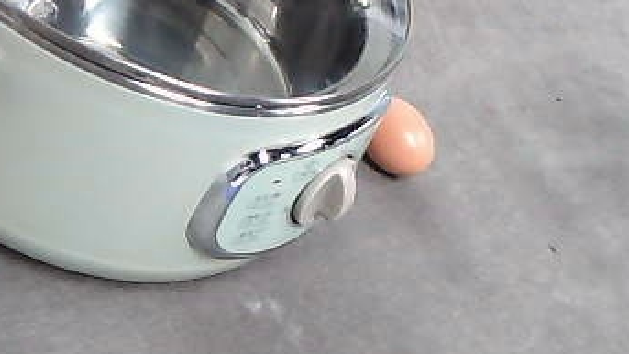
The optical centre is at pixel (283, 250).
### How many meters is the lid from the camera along each axis? The axes are x right, y down, z forward; give signed x, y, z.
(-0.011, -0.142, 0.483)

### With axes x right, y down, z forward, give the vector in meters that goes from the camera to the knob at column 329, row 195.
(0.021, -0.025, 0.383)

### Hey, could you tell me where the egg sits relative to the gripper camera? Give me x, y, z in meters, with the axes defined as x right, y down, z forward.
(0.077, -0.065, 0.536)

